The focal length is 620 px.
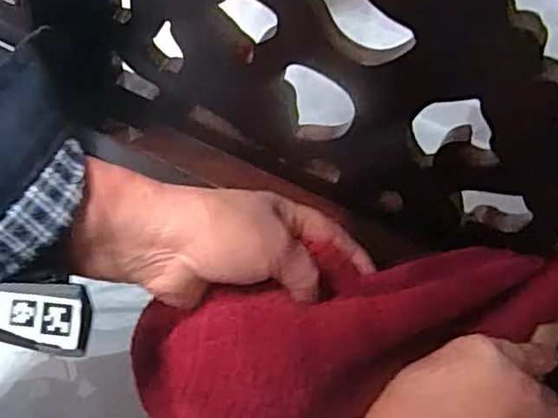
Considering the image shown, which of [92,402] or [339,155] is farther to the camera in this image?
[92,402]

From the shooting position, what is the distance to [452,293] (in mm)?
391

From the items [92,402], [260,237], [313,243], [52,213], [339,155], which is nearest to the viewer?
[52,213]

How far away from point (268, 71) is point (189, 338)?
0.581 ft

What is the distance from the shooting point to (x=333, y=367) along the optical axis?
344mm

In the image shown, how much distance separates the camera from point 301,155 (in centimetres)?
44.0

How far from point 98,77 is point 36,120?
19.1cm

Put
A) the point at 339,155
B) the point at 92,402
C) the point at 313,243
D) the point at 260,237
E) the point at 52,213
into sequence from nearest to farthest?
1. the point at 52,213
2. the point at 260,237
3. the point at 313,243
4. the point at 339,155
5. the point at 92,402

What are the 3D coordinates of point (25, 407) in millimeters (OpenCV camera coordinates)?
(-222, 176, 522)

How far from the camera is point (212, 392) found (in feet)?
1.127

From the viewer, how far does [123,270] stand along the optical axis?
0.299 metres

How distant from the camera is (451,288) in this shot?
15.41 inches

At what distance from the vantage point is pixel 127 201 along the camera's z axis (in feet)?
0.939

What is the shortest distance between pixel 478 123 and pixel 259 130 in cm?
13.3

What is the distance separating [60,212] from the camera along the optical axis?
0.874 feet

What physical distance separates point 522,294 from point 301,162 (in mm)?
156

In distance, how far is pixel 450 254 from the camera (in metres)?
0.421

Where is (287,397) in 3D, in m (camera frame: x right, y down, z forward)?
(0.002, 0.100, 0.346)

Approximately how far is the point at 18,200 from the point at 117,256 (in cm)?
5.8

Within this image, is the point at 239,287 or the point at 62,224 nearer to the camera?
the point at 62,224

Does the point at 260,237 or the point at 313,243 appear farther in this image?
the point at 313,243

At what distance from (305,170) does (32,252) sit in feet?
0.738

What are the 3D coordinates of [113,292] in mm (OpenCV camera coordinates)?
(-159, 81, 585)
